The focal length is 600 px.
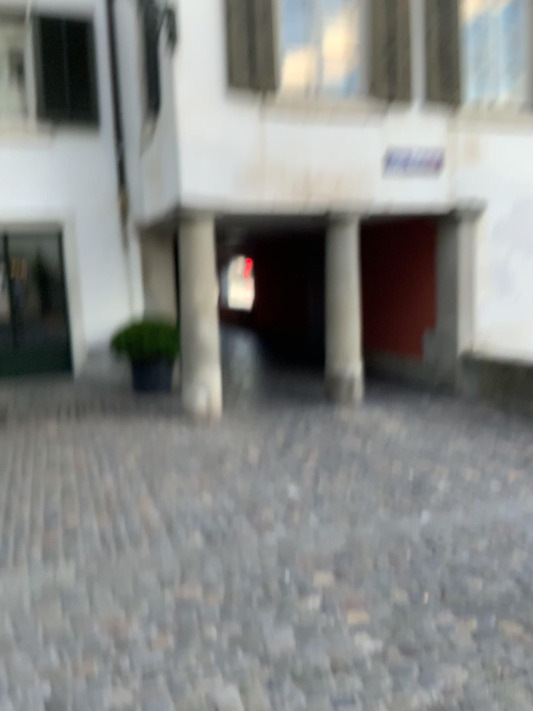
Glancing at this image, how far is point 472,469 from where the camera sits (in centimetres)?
425

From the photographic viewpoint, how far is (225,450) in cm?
462

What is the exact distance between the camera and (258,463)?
432 centimetres

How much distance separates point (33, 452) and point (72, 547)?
5.41ft

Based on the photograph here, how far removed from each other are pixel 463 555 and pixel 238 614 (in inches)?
47.6

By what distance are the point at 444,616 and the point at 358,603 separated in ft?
1.14

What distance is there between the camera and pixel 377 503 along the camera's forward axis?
3.62 metres

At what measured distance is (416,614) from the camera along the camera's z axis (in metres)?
2.45

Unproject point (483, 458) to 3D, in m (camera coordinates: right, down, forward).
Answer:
(1.64, 0.83, 4.50)

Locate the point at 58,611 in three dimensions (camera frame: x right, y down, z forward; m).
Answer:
(-0.84, 1.07, 2.44)

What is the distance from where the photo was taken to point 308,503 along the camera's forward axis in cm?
361

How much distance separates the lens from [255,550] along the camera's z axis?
298cm

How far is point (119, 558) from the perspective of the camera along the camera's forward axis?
2.90m

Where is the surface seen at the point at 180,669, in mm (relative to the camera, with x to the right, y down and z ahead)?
(-298, 1129, 2096)

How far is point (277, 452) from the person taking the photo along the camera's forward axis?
15.0ft

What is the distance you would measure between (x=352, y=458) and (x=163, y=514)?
1.63 metres

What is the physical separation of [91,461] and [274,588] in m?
2.13
